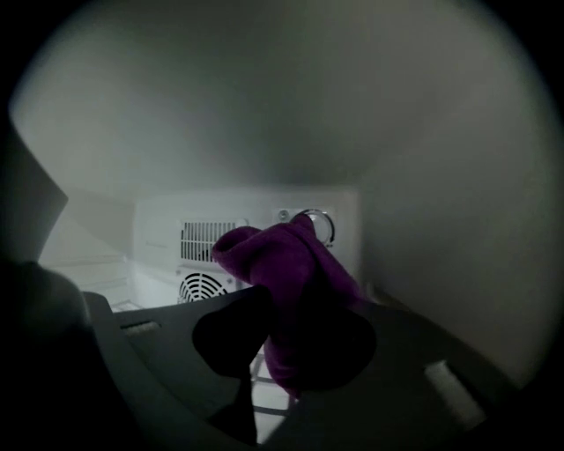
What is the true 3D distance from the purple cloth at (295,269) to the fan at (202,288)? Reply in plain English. Straight-line distance, the purple cloth at (295,269) to the fan at (202,288): 11.3 centimetres.
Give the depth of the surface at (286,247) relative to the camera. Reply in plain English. Seen from the camera, the surface at (286,247) lies at a depth of 8.8 centimetres.
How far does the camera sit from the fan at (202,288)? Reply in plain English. The camera is separated from the fan at (202,288) by 12.4 centimetres.
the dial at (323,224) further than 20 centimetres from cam no
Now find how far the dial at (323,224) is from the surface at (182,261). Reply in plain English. Taking depth into account, the surface at (182,261) and the dial at (323,224) are 16.4 centimetres apart.
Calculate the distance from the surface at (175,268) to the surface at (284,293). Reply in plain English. The distance of the surface at (175,268) from the surface at (284,293) is about 14.5 centimetres.
